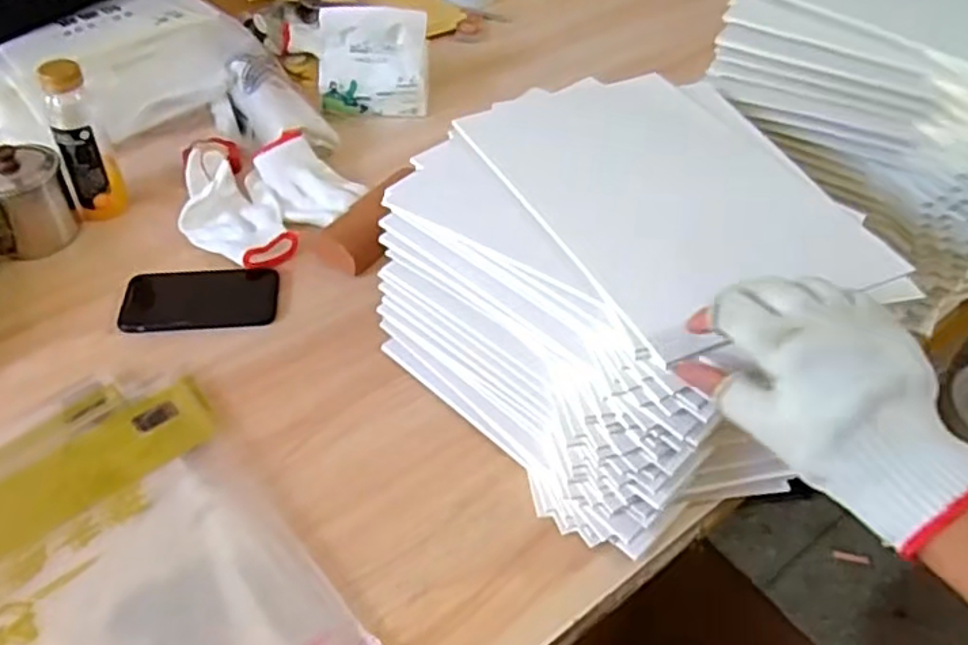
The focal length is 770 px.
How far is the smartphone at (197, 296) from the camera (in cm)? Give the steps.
Opposite edges: (121, 303), (279, 294)
Real size across the view: about 16.0 cm
Size in the image = sqrt((279 - 121)^2 + (303 - 294)^2) = 158 px
Distance from the camera = focal length * real size / size in the image = 770 * 16.0 / 158 = 78.0 cm
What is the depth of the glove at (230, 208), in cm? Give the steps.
Opposite edges: (191, 144), (275, 266)
Real size across the view: about 16.7 cm
Size in the image = sqrt((275 - 191)^2 + (266 - 144)^2) = 148 px
Distance from the camera = focal length * real size / size in the image = 770 * 16.7 / 148 = 86.9 cm
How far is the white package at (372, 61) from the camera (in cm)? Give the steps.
Opposite edges: (372, 5), (372, 116)
Real size across the view: about 14.4 cm
Size in the image = 116 - 5 = 111 px
Distance from the camera = focal length * real size / size in the image = 770 * 14.4 / 111 = 99.9 cm
